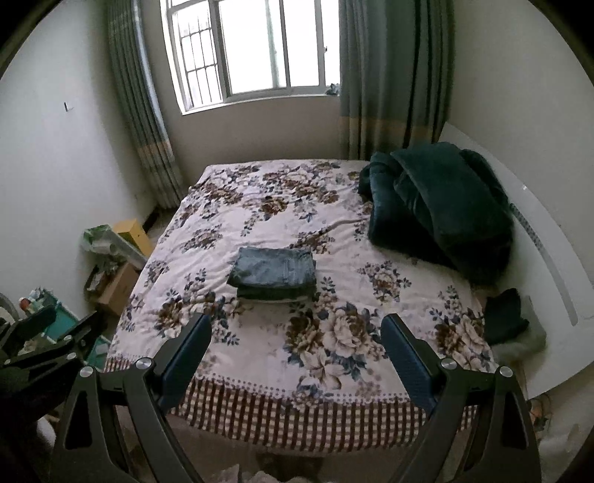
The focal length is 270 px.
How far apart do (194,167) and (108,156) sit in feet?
2.847

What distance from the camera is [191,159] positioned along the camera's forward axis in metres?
1.898

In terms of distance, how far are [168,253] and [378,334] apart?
1.096 metres

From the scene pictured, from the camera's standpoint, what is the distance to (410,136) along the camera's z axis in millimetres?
1723

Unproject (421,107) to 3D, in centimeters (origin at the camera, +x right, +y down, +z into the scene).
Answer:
(111.9, -128.5, 150.6)

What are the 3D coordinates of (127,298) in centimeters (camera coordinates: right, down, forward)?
(-118.3, 31.5, 130.1)

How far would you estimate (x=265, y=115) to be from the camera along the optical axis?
1660mm

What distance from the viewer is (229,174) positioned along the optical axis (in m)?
1.626

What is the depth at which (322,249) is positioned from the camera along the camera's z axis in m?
1.077

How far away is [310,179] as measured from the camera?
1.505 m

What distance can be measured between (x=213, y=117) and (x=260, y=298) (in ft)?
5.409

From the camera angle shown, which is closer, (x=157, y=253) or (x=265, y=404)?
(x=265, y=404)

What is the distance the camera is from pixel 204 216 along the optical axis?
4.282ft

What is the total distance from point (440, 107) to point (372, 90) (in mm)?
708

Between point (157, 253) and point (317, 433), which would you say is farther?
point (157, 253)

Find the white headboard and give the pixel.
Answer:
[546,253]

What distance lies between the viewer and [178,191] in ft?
6.467

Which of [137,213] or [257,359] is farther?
[137,213]
